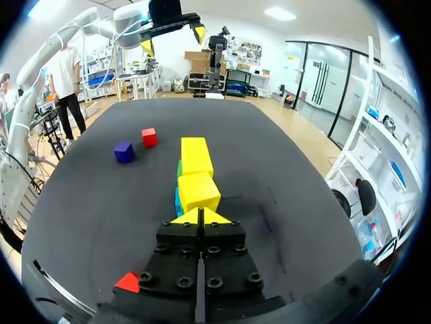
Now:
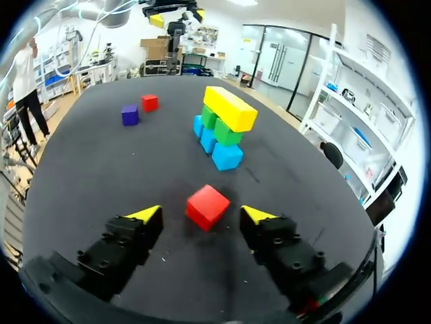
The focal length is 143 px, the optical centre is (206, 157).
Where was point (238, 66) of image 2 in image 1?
[283, 85]
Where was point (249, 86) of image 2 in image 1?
[293, 107]
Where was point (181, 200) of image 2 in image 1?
[129, 257]
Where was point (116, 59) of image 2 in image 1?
[160, 69]
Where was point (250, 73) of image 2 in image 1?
[294, 94]
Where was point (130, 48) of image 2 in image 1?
[175, 60]
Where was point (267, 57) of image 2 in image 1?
[310, 76]
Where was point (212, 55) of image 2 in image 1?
[257, 72]
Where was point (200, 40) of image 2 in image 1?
[244, 55]
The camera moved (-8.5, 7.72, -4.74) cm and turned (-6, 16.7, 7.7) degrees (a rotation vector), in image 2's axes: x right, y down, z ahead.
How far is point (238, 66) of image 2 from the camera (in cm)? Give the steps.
In image 1: (283, 85)
Lens distortion: too large to triangulate
Depth ≈ 407.3 cm
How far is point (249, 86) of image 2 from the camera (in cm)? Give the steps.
In image 1: (293, 107)
Lens distortion: too large to triangulate
Depth ≈ 395.3 cm
